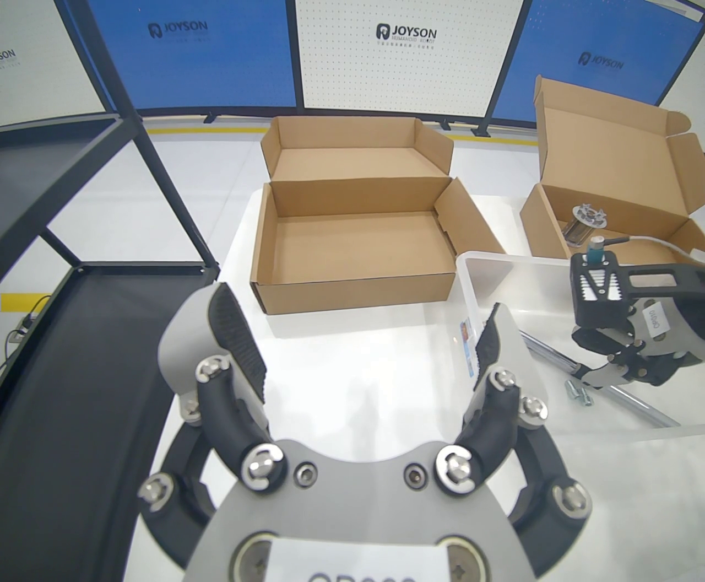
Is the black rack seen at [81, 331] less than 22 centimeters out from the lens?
No

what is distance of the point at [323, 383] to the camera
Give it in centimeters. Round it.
30 centimeters

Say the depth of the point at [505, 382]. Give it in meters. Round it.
0.08 meters

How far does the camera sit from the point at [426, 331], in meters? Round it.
0.34 meters

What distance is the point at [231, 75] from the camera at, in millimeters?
1704 millimeters

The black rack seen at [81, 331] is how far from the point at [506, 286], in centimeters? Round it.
79 centimeters

